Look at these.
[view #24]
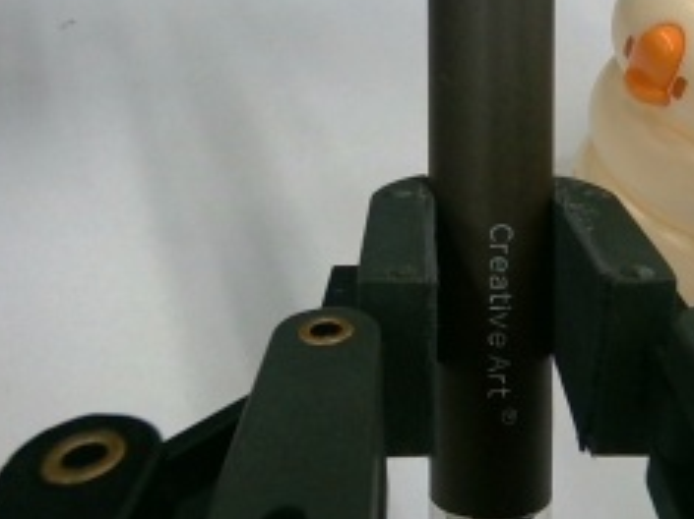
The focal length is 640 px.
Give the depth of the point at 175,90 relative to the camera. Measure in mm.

312

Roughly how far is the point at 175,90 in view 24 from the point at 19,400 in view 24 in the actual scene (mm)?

163

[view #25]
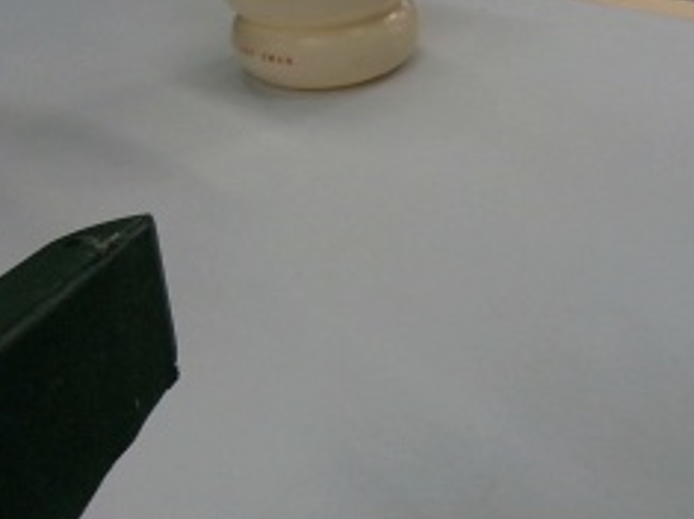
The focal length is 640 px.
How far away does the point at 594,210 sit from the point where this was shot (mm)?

229

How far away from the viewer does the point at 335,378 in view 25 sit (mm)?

185

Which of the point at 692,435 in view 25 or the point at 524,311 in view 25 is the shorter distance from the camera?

point at 692,435 in view 25

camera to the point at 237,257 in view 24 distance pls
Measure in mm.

239

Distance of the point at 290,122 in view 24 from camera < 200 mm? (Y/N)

N.

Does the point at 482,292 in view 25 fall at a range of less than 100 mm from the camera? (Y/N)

N.

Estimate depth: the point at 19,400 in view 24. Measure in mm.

203

